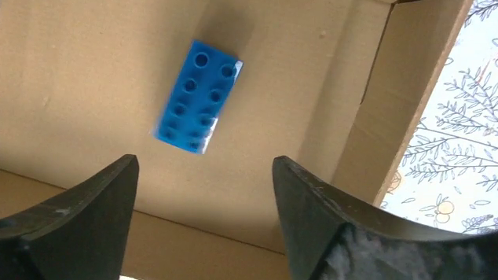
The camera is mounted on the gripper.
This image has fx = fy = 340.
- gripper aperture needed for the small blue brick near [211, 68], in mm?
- 31 millimeters.
